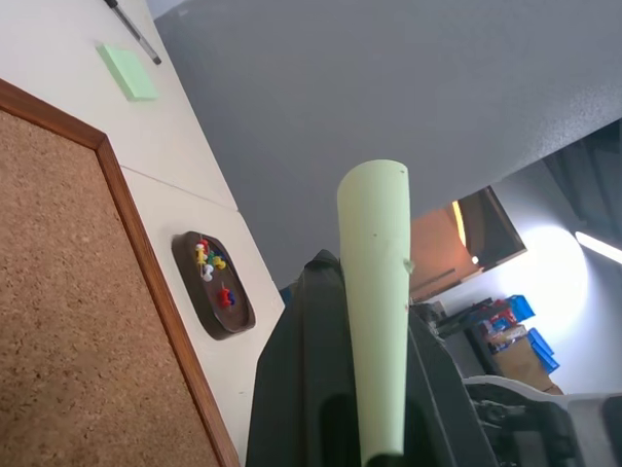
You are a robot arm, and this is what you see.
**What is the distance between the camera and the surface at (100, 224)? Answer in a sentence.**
It's about 20.9 cm away.

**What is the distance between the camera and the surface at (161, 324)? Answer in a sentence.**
It's about 21.9 cm away.

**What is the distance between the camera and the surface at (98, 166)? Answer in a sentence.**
It's about 23.6 cm away.

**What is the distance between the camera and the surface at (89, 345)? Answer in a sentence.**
It's about 16.1 cm away.

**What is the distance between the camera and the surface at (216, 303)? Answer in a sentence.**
It's about 30.1 cm away.

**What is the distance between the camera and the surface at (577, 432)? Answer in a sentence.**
It's about 14.8 cm away.

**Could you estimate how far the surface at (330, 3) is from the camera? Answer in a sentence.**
It's about 67.6 cm away.

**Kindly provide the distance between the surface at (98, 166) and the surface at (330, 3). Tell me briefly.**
About 58.2 cm apart.

